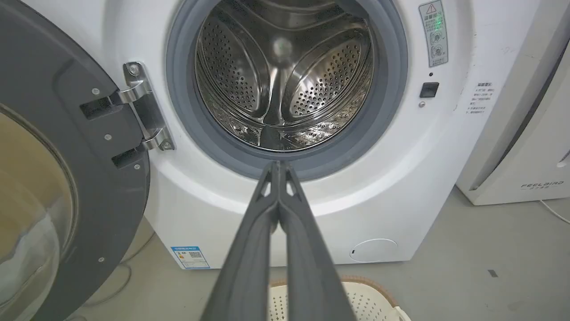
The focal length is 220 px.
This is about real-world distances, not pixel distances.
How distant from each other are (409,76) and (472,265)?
1.910 feet

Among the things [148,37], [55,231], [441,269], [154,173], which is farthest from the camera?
[441,269]

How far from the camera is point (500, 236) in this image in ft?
2.03

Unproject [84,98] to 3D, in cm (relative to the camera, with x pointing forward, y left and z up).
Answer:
(24.2, 22.6, 6.6)

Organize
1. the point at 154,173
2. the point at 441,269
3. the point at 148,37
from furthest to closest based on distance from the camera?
the point at 441,269
the point at 154,173
the point at 148,37

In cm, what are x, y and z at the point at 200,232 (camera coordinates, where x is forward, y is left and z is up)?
(47.8, 17.9, -16.8)

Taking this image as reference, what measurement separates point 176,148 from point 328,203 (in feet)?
1.00

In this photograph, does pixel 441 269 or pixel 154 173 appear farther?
pixel 441 269

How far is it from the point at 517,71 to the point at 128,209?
90.2 cm

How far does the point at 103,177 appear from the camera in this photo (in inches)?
11.21

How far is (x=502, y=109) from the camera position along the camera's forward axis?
56.9cm

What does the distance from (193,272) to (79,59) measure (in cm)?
57.1

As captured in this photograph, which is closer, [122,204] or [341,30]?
[122,204]

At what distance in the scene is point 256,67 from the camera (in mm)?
661

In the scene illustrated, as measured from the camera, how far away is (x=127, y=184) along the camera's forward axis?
1.017ft

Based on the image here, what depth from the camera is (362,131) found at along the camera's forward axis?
37.0 centimetres

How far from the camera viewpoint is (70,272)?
0.29 meters

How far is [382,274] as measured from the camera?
56.3cm

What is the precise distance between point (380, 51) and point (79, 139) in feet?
1.32

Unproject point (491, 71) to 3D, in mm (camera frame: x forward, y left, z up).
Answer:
(276, -280, 112)

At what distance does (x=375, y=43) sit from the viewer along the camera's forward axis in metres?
0.31

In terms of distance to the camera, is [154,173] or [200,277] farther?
[200,277]

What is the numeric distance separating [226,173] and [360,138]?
248mm
